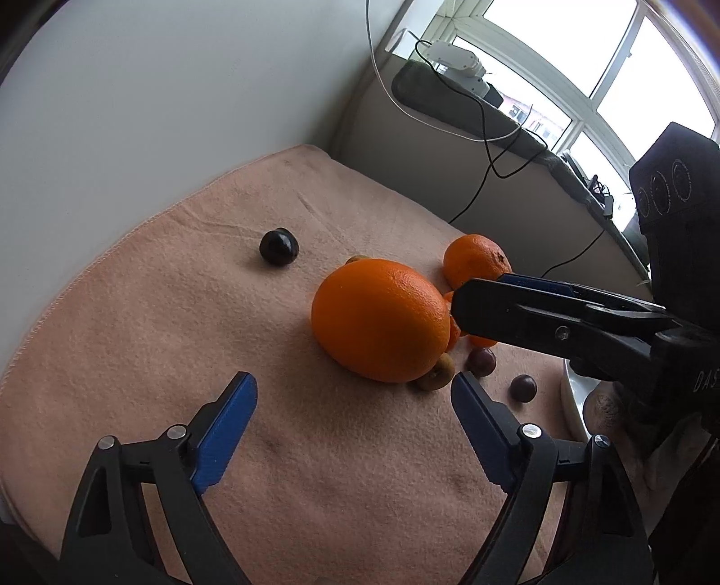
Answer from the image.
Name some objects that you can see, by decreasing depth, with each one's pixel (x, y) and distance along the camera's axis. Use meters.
1. white bowl: [575, 388], 0.243 m
2. brown round fruit: [481, 362], 0.191 m
3. black round fruit: [523, 389], 0.191 m
4. black round fruit: [278, 247], 0.177 m
5. brown round fruit: [443, 373], 0.160 m
6. orange fruit: [381, 320], 0.124 m

